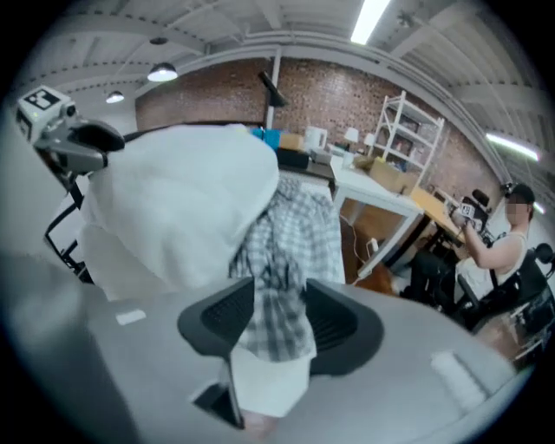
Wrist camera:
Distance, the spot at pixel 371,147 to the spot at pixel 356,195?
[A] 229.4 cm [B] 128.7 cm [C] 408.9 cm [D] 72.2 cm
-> [A] 229.4 cm
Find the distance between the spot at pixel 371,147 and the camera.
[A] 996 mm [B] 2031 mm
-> [B] 2031 mm
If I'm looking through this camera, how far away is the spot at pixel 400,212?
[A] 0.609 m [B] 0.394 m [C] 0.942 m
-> [A] 0.609 m
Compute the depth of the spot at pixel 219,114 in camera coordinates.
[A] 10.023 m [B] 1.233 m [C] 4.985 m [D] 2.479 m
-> [D] 2.479 m
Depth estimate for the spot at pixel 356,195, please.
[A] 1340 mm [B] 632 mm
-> [B] 632 mm
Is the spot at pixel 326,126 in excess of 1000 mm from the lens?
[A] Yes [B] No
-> [A] Yes
